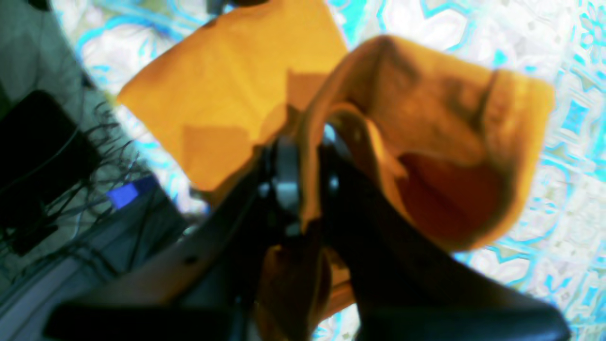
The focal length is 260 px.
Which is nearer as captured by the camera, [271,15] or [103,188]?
[271,15]

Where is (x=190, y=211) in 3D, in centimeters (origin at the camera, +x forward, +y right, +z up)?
(20.2, -8.8, -3.1)

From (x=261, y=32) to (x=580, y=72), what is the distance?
27.7 centimetres

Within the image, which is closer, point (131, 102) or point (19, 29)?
point (131, 102)

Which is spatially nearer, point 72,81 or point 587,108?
point 587,108

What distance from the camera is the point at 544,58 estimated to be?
0.705 ft

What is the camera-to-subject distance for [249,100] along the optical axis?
17.1 cm

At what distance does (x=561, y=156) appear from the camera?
0.794ft

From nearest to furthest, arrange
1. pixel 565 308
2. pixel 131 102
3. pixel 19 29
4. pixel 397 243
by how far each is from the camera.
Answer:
pixel 397 243 < pixel 131 102 < pixel 565 308 < pixel 19 29

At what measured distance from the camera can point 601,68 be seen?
0.226 m

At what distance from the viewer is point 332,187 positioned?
0.095m

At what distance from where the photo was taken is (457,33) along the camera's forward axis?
0.653ft

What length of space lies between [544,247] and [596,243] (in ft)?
0.230

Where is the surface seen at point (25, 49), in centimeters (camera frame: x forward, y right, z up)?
(74.8, -81.6, 35.8)

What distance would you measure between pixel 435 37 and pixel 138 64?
21.4cm

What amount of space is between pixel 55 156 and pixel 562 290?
1.205 m

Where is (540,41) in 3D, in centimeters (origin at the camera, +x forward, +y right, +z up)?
(21.1, 19.6, 10.7)

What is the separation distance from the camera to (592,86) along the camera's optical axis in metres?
0.229

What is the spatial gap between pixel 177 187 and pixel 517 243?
1.056 ft

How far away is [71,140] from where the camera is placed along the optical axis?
812 mm

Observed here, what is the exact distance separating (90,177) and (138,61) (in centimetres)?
89.7

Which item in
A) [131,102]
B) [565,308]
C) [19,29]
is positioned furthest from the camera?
[19,29]

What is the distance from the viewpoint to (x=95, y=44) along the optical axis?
0.544ft
